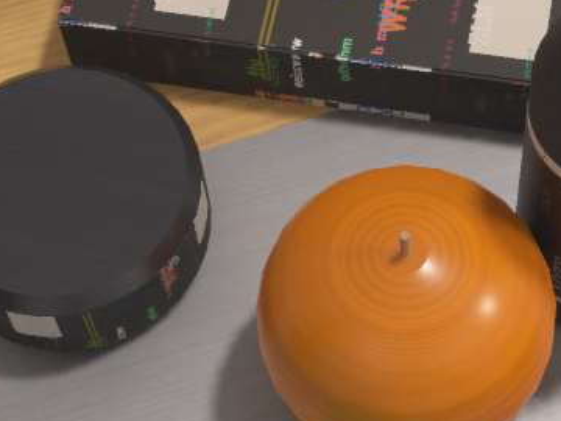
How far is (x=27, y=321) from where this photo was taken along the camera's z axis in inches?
19.76

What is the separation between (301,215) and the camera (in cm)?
46.9

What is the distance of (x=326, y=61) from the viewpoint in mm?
533

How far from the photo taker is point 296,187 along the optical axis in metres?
0.545

